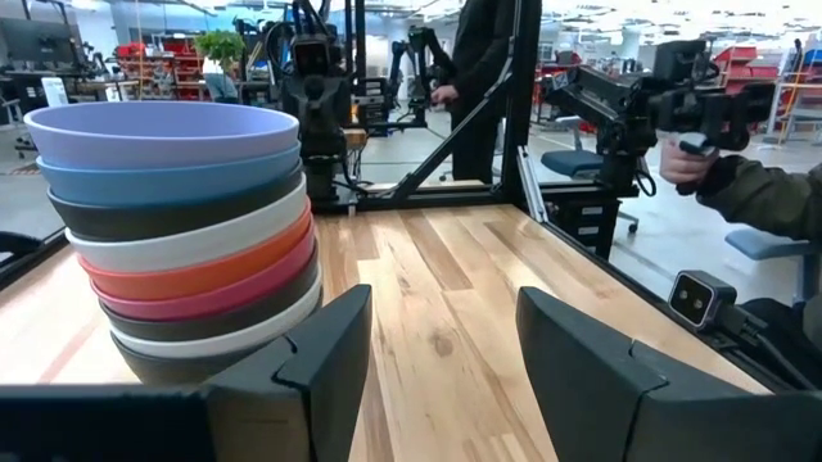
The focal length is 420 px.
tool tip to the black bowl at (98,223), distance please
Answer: The separation between the fingertips and the black bowl at (98,223) measures 20.2 centimetres.
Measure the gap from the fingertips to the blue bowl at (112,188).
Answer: The Euclidean distance from the gripper fingertips to the blue bowl at (112,188) is 18.9 centimetres.
